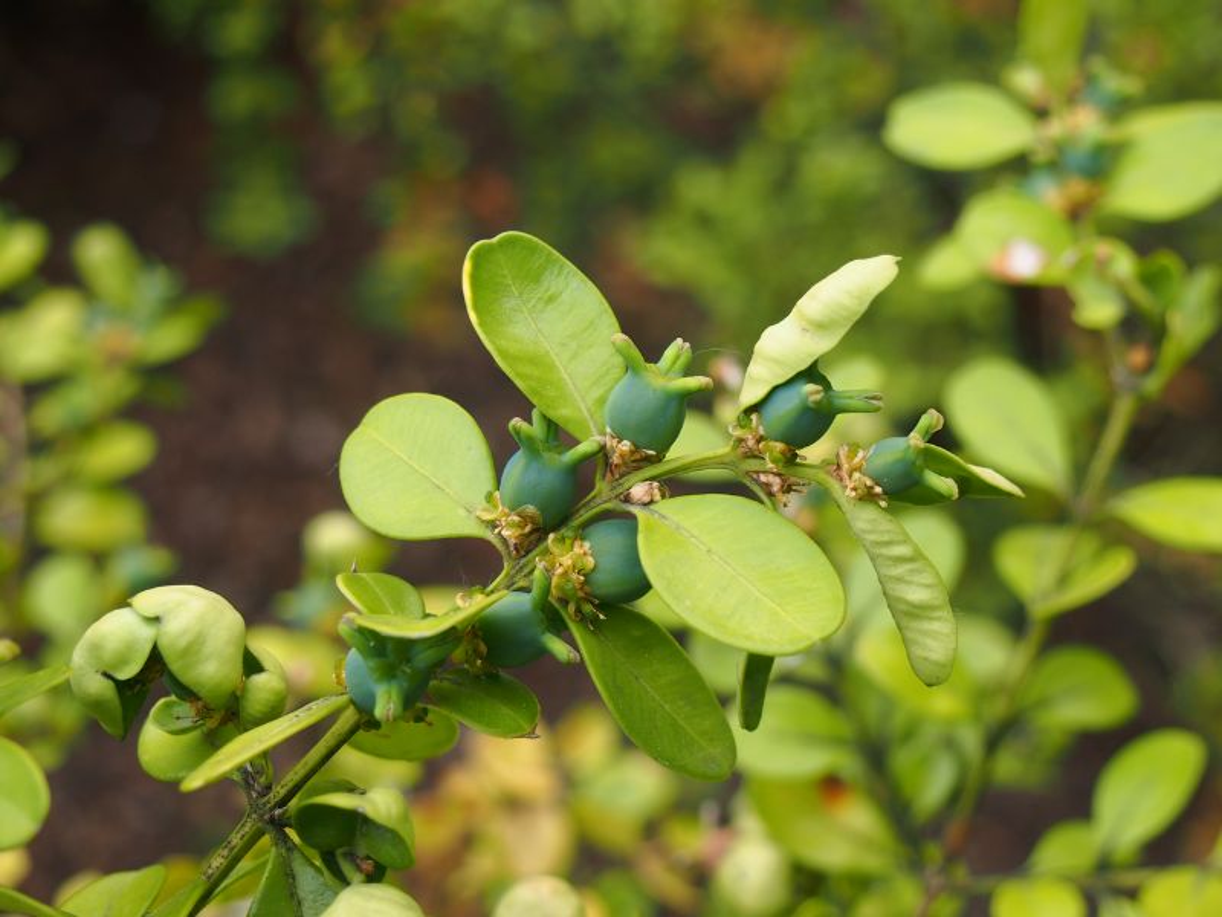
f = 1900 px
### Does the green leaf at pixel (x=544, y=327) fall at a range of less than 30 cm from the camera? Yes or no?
yes

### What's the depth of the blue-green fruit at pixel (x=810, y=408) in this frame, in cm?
approximately 18 cm

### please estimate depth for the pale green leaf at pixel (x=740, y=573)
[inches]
approximately 7 in

